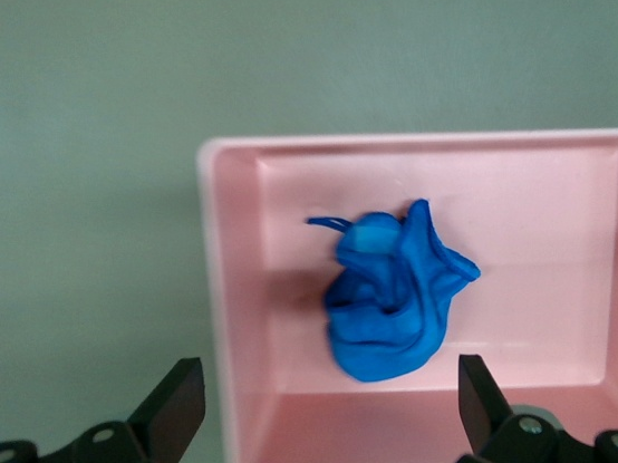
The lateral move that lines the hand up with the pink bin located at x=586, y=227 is 204 mm to the right.
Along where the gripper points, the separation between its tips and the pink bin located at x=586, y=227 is 201 mm.
